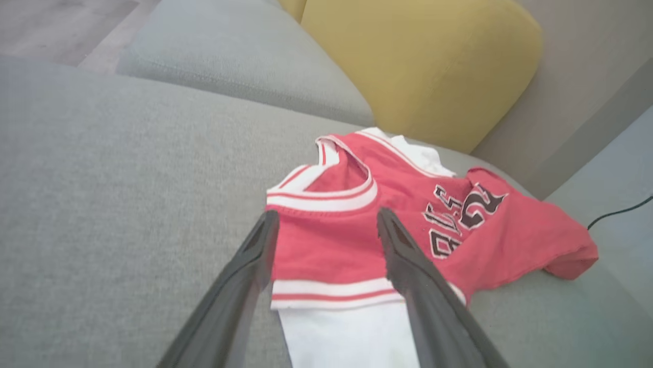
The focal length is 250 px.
### Can you tell me whether the yellow cushion at column 418, row 66 or the surface at column 69, row 136 is closer to the camera?
The surface at column 69, row 136 is nearer the lens.

### Report the depth value at the surface at column 201, row 16.
Its depth is about 59 cm.

### Work out whether the surface at column 87, row 22 or the surface at column 150, row 46 is the more distant one.
The surface at column 87, row 22 lies farther out.

### How far from the camera would you say the surface at column 107, row 321 is?
Estimated at 11 cm.

### If you stretched a string from the yellow cushion at column 418, row 66 straight to the surface at column 201, row 16, how long would it be?
It comes to 54 cm.

